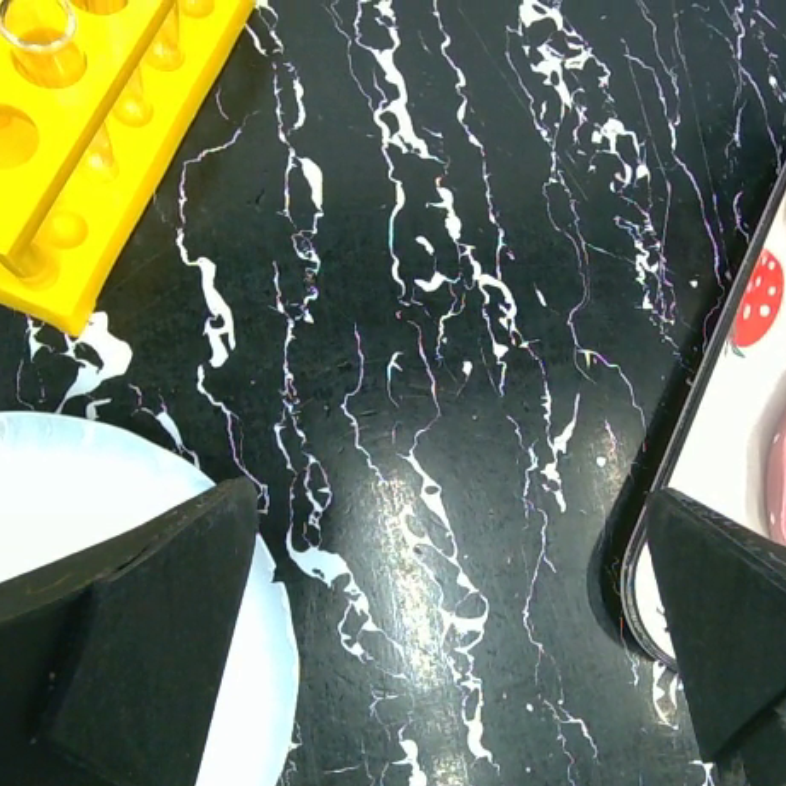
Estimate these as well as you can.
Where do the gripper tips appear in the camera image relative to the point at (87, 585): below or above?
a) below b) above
b)
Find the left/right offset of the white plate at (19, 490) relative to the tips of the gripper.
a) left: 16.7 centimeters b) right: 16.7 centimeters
a)
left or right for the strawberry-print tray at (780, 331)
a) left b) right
b)
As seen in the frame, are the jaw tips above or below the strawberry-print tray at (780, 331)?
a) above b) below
b)
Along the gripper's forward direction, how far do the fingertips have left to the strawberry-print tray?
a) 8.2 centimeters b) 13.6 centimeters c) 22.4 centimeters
c)
